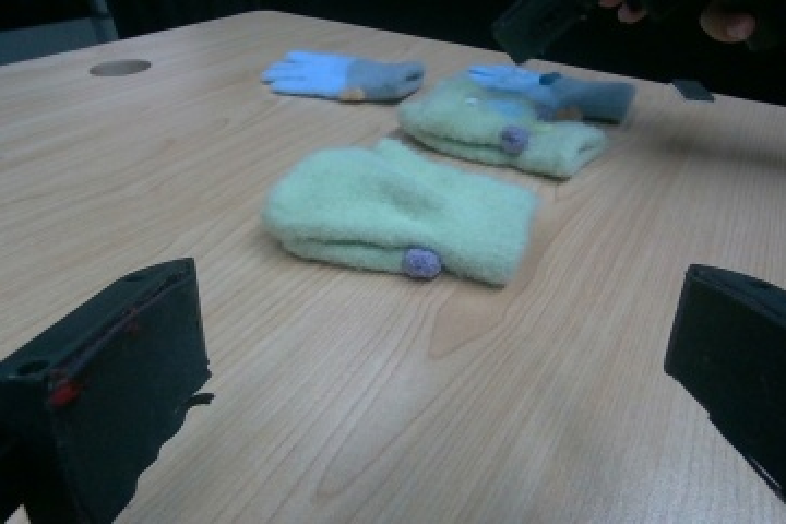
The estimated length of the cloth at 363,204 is 11 centimetres.
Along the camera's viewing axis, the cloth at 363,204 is 20 centimetres out.
